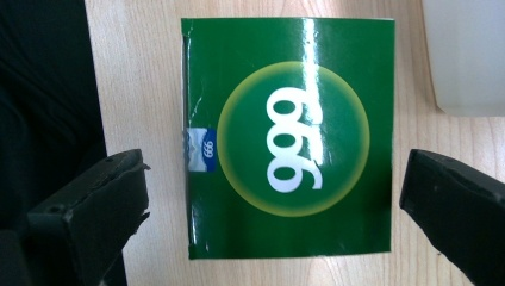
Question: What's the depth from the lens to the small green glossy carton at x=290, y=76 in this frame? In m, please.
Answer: Roughly 0.088 m from the viewpoint.

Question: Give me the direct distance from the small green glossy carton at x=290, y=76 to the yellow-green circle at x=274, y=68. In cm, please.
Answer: Around 0.6 cm, point to point.

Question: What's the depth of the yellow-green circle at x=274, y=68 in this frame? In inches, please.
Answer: Its depth is about 3.5 in.

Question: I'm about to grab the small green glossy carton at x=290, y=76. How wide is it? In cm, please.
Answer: 7.2 cm or so.

